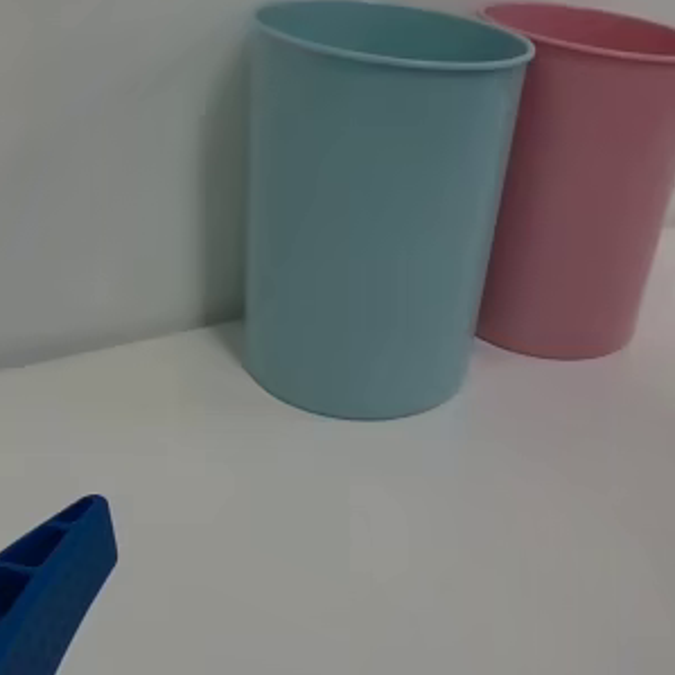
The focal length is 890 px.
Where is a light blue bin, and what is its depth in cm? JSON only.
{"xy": [375, 204], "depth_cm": 48.7}
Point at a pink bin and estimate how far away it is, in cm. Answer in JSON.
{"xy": [583, 179], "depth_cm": 58.5}
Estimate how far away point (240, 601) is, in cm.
40.7
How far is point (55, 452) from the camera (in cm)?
48.2
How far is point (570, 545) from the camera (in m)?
0.471
